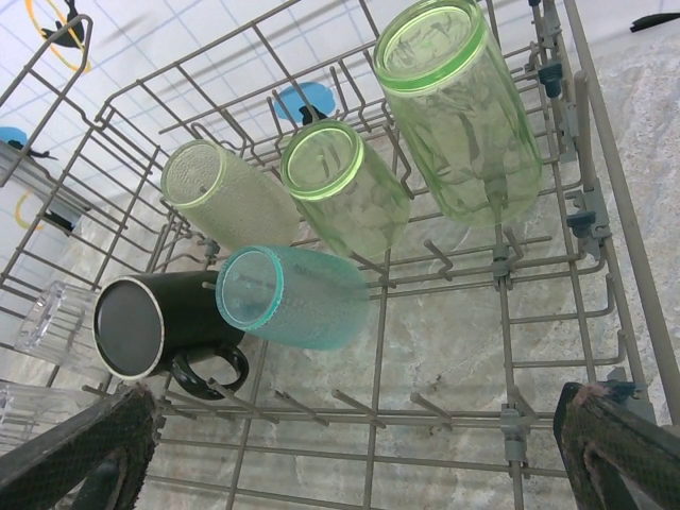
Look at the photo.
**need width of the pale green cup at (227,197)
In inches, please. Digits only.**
2.8

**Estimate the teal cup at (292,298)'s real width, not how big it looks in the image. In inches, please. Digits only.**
2.6

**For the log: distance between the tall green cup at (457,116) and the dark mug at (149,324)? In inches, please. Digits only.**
10.1

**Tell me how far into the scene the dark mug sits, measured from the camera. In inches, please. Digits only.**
12.2

